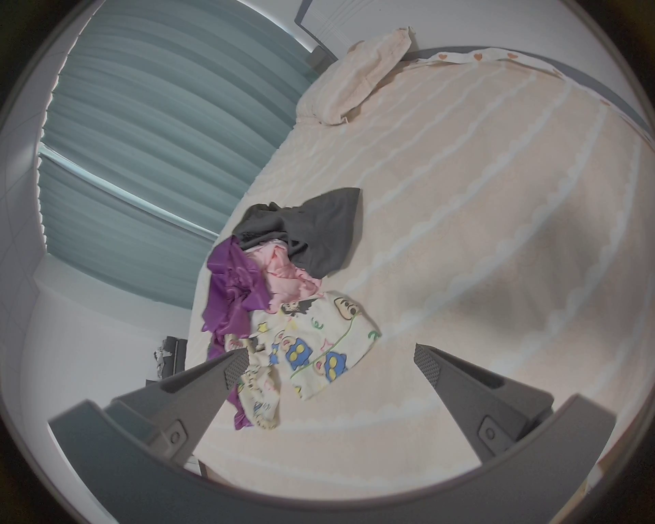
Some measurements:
### For the surface at (x=224, y=120) and the surface at (x=405, y=133), which is farther from the camera?
surface at (x=224, y=120)

### What's the camera's distance to the surface at (x=383, y=382) in inches? Just the number.
6.1

### How far does the surface at (x=181, y=168) lie from the point of view of this shot in inches? Just the number.
42.1

### I'd like the distance from the camera to the surface at (x=362, y=162). I need it in inches. Just the number.
12.1

### How far back from the lens is the surface at (x=183, y=288) in inches? Just the number.
77.4

### From this vantage point, how far off is the surface at (x=275, y=325) in inches? Just the number.
10.8

### For the log: distance between the surface at (x=405, y=133) and the surface at (x=181, y=168) in inches? Just the number.
64.6

